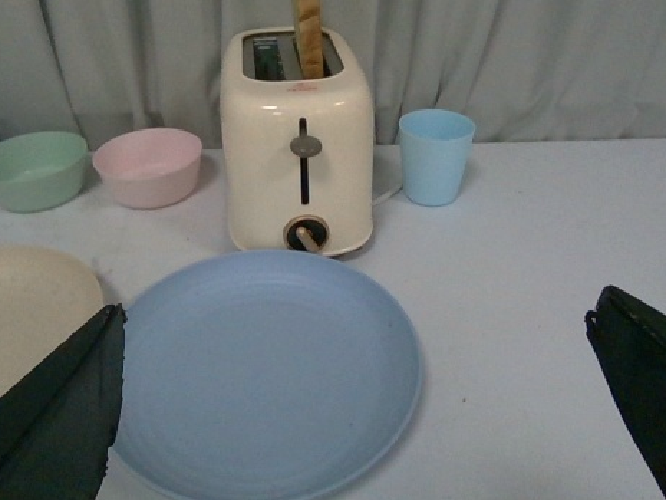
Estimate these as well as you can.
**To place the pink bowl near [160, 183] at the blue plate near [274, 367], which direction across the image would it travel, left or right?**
Right.

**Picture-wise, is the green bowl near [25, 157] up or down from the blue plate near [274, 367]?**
Up.

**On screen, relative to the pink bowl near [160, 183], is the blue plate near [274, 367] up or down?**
Down.

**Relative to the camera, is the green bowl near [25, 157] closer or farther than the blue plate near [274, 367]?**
Farther.

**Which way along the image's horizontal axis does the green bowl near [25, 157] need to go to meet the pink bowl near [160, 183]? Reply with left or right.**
Right.

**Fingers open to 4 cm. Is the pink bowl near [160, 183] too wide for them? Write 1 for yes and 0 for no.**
1

